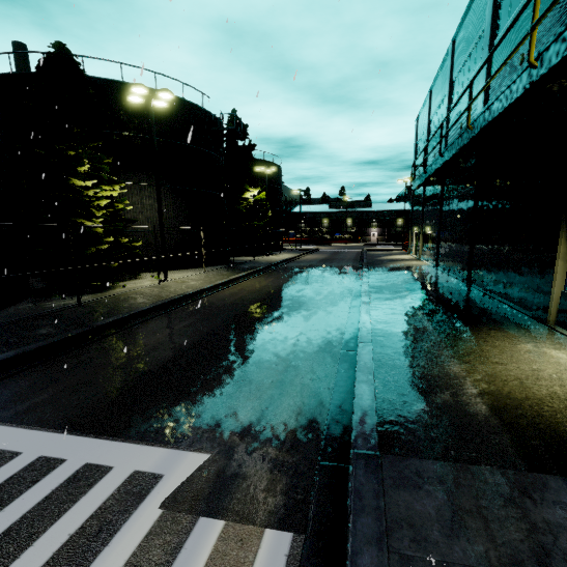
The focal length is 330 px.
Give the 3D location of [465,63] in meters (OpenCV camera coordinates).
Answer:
(10.95, -13.06, 20.20)

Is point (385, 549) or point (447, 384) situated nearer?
point (385, 549)

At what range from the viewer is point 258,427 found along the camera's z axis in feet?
16.0

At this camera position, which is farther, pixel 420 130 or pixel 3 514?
pixel 420 130

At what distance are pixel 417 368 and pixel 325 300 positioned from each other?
6.98 m

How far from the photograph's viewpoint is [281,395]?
5844 millimetres

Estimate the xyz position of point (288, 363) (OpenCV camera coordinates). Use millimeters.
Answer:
(127, 1802, 7307)

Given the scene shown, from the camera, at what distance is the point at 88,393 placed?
6103 millimetres

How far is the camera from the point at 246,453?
4.29 metres

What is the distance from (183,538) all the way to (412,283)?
56.1 ft

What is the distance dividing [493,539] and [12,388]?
7880 millimetres

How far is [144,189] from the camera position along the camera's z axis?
77.1ft

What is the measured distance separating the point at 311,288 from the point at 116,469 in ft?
44.6

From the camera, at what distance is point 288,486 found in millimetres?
3690

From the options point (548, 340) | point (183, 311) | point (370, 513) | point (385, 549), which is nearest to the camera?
point (385, 549)

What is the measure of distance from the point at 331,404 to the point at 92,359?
5.79 m

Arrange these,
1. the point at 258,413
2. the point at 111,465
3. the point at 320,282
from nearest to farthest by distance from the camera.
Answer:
the point at 111,465 → the point at 258,413 → the point at 320,282

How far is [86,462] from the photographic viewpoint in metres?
4.20

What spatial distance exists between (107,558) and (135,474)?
109 cm

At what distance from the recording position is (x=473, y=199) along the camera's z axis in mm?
16525

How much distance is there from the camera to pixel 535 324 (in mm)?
9470

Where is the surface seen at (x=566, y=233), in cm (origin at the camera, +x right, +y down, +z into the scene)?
(771, -133, 887)

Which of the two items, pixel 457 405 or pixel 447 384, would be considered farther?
pixel 447 384
